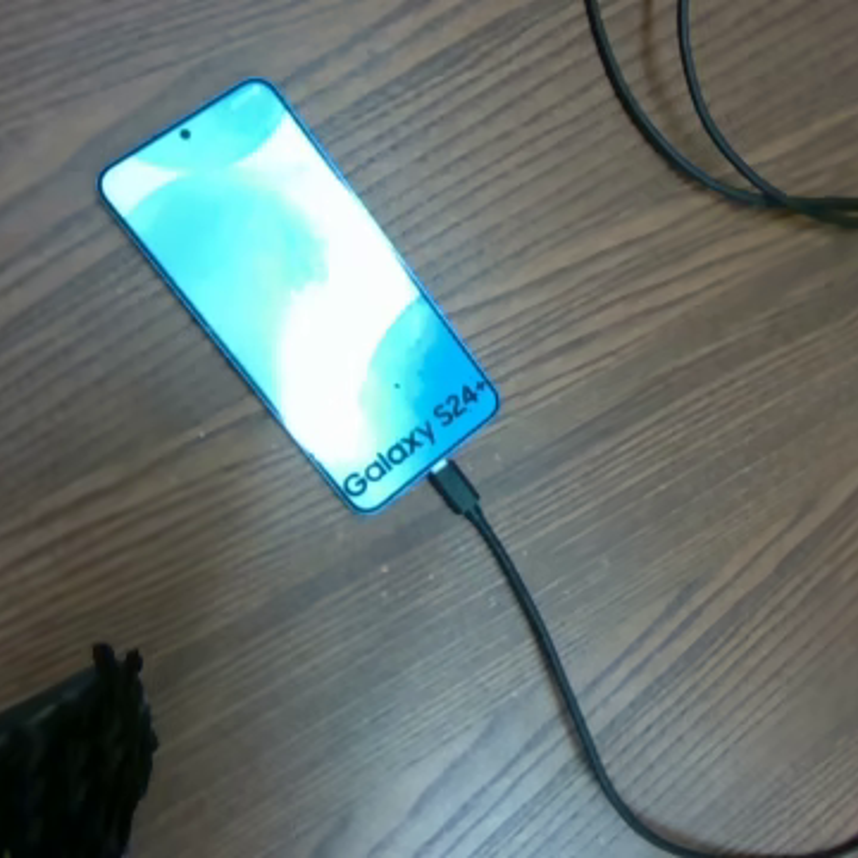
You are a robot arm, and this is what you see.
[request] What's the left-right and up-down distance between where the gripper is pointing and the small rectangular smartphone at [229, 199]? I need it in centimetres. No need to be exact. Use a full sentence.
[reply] To point right at the small rectangular smartphone, I need to shift 11 cm left and 2 cm up.
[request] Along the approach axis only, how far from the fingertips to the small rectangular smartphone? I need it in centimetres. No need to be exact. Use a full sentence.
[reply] Measured along the approach axis, the fingertips are short of the small rectangular smartphone by 22 cm.
